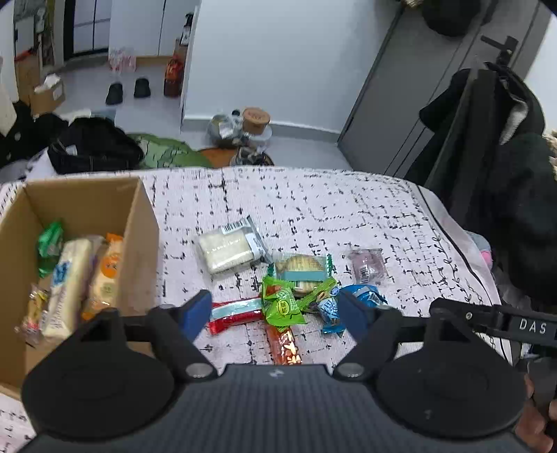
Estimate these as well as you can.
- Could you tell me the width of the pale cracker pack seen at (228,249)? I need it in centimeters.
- 6.8cm
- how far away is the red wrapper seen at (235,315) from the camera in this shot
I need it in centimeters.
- 23.8cm
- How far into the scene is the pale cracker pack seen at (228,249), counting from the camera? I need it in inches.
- 10.7in
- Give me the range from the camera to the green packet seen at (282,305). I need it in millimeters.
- 227mm
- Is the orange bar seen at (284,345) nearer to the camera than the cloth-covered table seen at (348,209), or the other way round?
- the orange bar
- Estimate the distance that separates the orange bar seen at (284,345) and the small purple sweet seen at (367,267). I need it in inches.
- 5.5in
